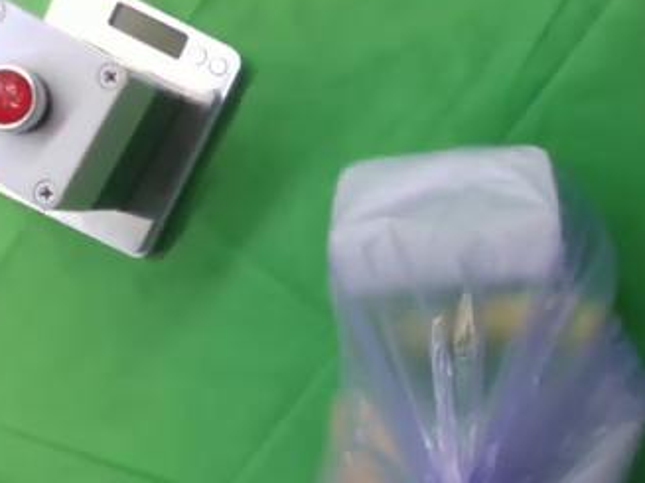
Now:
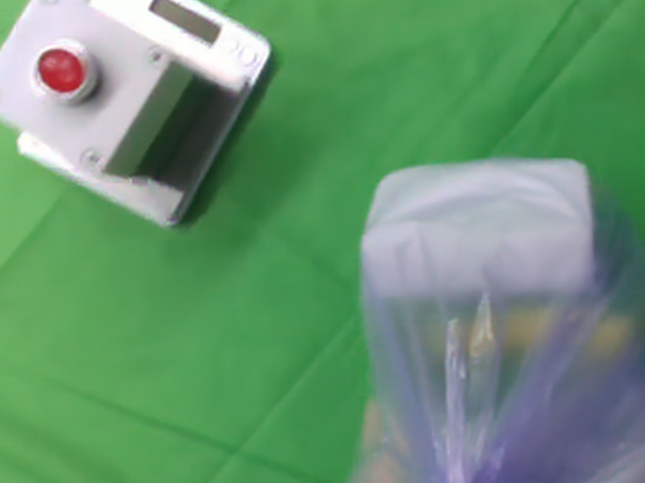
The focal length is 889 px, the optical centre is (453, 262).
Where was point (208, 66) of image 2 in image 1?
[174, 80]
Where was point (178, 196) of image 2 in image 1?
[147, 225]
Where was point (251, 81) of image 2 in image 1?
[222, 95]
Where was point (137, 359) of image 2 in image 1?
[111, 402]
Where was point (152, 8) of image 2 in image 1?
[112, 20]
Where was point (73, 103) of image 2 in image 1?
[22, 131]
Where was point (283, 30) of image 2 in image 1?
[254, 38]
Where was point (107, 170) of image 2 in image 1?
[62, 205]
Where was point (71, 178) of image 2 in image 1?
[33, 209]
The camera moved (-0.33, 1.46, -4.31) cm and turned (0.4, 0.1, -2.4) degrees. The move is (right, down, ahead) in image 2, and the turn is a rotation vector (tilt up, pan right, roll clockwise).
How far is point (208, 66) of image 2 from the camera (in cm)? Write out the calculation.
Same point in image 1: (174, 80)
Lens distortion: small
Without the rotation = (174, 80) rotated by (-0.4, -0.1, 2.4) degrees = (180, 75)
Shift in x = 180 − 208 = -28 px
Pixels from centre = 180 − 453 = -273 px
Depth = (focal length × move right − pixels from centre × move ahead) ÷ shift = (889 × (-0.33) − (-273) × (-4.31)) ÷ (-28) = (-293.37 − 1176.63) ÷ (-28) = -1470 ÷ (-28) = 52.5 cm
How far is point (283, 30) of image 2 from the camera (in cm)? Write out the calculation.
Same point in image 1: (254, 38)
Lens distortion: small
Without the rotation = (254, 38) rotated by (-0.4, -0.1, 2.4) degrees = (262, 36)
Shift in x = 262 − 283 = -21 px
Pixels from centre = 262 − 453 = -191 px
Depth = (focal length × move right − pixels from centre × move ahead) ÷ shift = (889 × (-0.33) − (-191) × (-4.31)) ÷ (-21) = (-293.37 − 823.21) ÷ (-21) = -1116.58 ÷ (-21) = 53.2 cm
